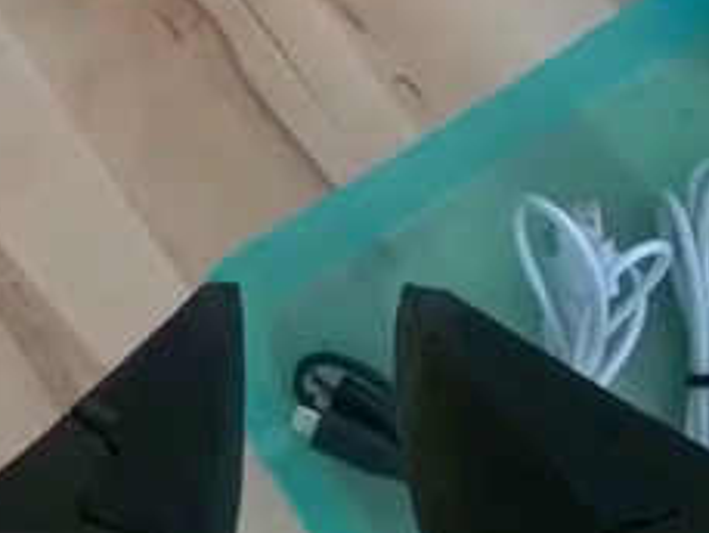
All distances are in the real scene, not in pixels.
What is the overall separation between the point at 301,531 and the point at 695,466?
0.24 m

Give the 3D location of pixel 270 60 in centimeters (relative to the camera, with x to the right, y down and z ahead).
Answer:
(-2.8, -6.7, 32.4)

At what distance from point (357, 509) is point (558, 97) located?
0.432 ft

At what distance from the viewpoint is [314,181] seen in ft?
1.04

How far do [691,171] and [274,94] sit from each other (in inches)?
5.12

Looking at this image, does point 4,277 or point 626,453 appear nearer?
point 626,453

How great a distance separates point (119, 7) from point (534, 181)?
146 millimetres

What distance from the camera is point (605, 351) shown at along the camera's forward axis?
0.30 meters

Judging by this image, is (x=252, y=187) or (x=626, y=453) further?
(x=252, y=187)

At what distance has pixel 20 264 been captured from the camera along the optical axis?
316 millimetres

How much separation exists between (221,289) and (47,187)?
0.770ft

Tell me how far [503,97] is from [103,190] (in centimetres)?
13.3

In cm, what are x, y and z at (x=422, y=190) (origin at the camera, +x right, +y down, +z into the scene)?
(1.9, -2.2, 29.6)

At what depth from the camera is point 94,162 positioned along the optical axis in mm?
320

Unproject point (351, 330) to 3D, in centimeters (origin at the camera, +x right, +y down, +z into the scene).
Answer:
(-0.2, 1.9, 31.1)

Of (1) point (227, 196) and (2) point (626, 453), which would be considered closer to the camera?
(2) point (626, 453)

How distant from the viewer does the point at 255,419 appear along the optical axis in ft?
1.01

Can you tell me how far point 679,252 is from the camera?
0.31 metres

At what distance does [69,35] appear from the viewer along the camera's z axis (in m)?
0.33

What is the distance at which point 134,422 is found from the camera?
0.07 meters

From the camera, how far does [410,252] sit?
0.31m
